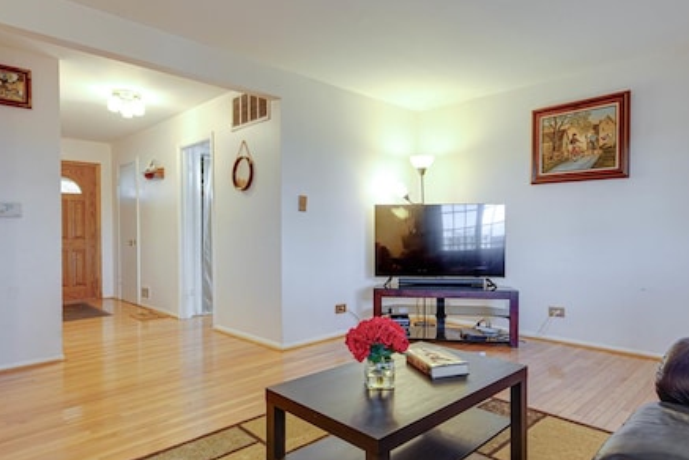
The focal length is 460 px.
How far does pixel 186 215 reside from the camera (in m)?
5.30

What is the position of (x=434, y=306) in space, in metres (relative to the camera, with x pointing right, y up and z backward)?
(0.97, -0.82, -4.84)

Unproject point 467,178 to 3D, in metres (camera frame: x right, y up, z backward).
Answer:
(1.26, 0.52, -4.66)

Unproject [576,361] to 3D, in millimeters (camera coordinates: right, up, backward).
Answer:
(1776, -1010, -3417)

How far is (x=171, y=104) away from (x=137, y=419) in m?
3.47

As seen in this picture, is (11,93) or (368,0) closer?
(368,0)

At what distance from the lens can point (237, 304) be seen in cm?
443

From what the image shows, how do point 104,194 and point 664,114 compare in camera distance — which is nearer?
point 664,114

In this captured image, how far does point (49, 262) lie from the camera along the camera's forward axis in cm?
371

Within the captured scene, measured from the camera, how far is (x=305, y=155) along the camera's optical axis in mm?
4058

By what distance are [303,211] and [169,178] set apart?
2274 millimetres

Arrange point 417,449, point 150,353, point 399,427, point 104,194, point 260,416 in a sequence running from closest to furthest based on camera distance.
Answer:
point 399,427, point 417,449, point 260,416, point 150,353, point 104,194

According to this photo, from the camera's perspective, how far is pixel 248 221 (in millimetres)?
4288

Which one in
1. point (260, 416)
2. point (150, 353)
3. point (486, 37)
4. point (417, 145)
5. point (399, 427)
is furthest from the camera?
point (417, 145)

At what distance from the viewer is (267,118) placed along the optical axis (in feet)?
13.2

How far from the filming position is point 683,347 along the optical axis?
1.70 meters

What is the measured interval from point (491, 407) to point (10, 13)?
3.39 meters

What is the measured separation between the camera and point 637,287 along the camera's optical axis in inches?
141

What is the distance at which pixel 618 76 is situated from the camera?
145 inches

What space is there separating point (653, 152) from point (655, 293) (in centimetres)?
111

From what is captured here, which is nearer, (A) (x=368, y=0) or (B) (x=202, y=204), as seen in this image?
(A) (x=368, y=0)

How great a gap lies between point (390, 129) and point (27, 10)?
10.2ft

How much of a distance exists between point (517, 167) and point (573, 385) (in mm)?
2115
